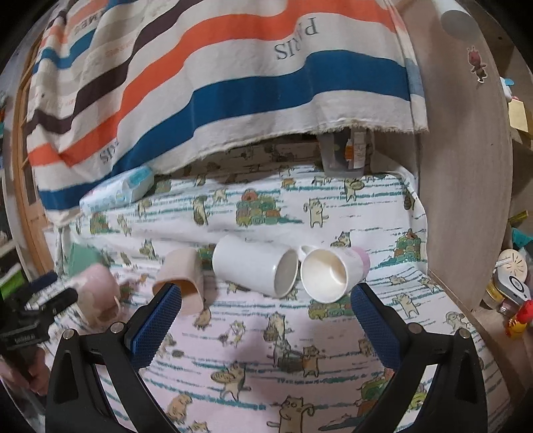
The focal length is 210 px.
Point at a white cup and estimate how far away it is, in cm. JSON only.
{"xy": [265, 268], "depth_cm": 26.3}
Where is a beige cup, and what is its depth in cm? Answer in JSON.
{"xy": [182, 268], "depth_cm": 27.6}
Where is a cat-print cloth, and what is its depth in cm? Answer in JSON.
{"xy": [256, 363], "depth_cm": 18.5}
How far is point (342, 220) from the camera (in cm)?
33.8
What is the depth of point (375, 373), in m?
0.145
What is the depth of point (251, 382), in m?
0.161
